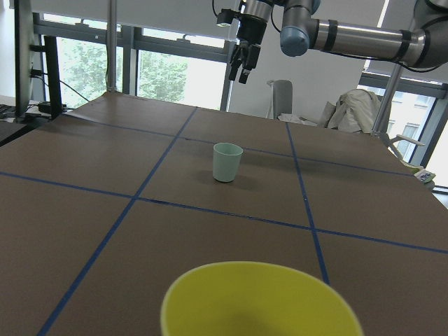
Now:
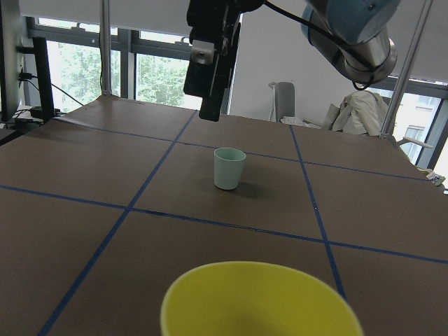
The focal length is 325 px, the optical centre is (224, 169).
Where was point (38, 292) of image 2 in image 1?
[59, 267]
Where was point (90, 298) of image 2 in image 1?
[104, 272]
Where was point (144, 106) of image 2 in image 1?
[147, 103]
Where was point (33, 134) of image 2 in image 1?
[44, 128]
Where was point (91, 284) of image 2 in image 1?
[104, 261]
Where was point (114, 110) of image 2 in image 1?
[119, 106]
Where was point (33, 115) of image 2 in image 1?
[40, 110]
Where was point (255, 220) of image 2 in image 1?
[250, 209]
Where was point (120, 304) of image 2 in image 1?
[130, 278]
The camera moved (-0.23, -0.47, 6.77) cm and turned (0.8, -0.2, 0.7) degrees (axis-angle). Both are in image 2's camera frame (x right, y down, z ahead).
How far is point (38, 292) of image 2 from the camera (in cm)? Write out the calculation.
Match in image 1: (59, 267)
Lens distortion: small
Without the rotation = (59, 267) rotated by (-0.8, 0.2, -0.7) degrees = (61, 274)
Disparity in x = 61 - 38 = 23 px
Pixels from centre = 61 - 224 = -163 px
Depth = (focal length * move right - pixels from centre * move ahead) / disparity = (325 * (-0.23) - (-163) * 6.77) / 23 = (-74.75 - (-1103.51)) / 23 = 1028.76 / 23 = 44.7 cm
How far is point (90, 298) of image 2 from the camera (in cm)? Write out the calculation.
Match in image 1: (104, 272)
Lens distortion: small
Without the rotation = (104, 272) rotated by (-0.8, 0.2, -0.7) degrees = (106, 278)
Disparity in y = 278 - 298 = -20 px
Pixels from centre = 278 - 169 = 109 px
Depth = (focal length * move down - pixels from centre * move ahead) / disparity = (325 * (-0.47) - 109 * 6.77) / (-20) = (-152.75 - 737.93) / (-20) = -890.68 / (-20) = 44.5 cm
